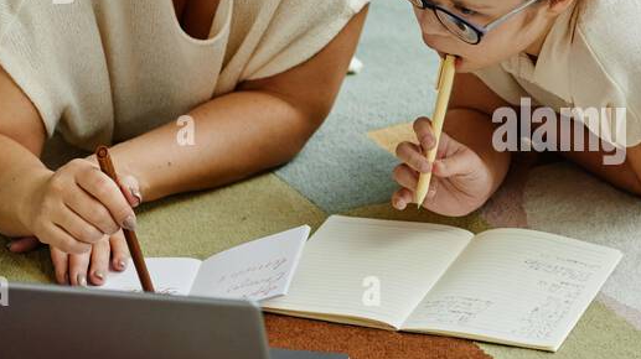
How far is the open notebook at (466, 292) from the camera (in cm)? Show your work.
Opposite edges: (300, 256), (594, 299)
True size ~ 30.1 cm
Apparent size = sqrt((594 - 300)**2 + (299 - 256)**2) = 297 px
Focal length ~ 1800 px
Depth = focal length * true size / apparent size = 1800 * 30.1 / 297 = 182.4 cm
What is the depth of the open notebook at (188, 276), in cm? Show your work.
Opposite edges: (99, 288), (304, 246)
True size ~ 21.0 cm
Apparent size = sqrt((304 - 99)**2 + (288 - 246)**2) = 209 px
Depth = focal length * true size / apparent size = 1800 * 21.0 / 209 = 180.9 cm
